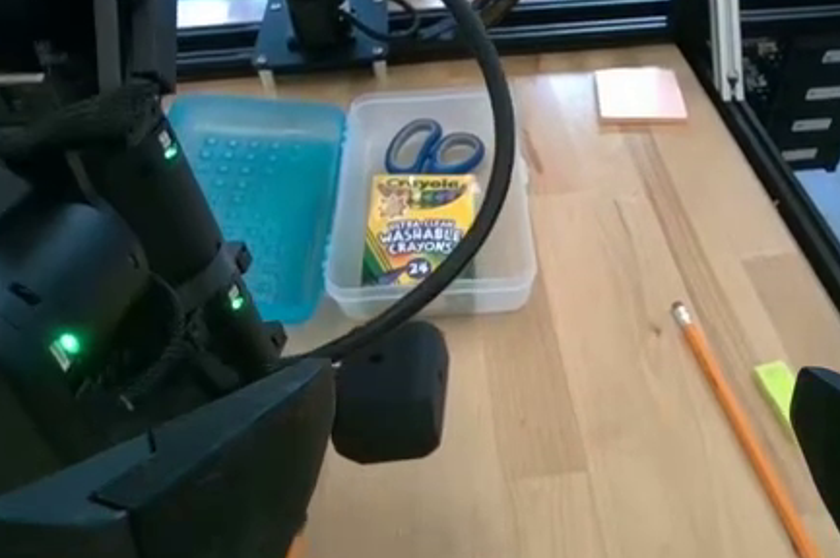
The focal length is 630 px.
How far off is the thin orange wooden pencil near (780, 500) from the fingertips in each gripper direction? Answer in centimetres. 13.2 cm right / 16.1 cm down / 17.3 cm forward
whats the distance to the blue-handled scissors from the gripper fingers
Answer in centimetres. 42.5 cm
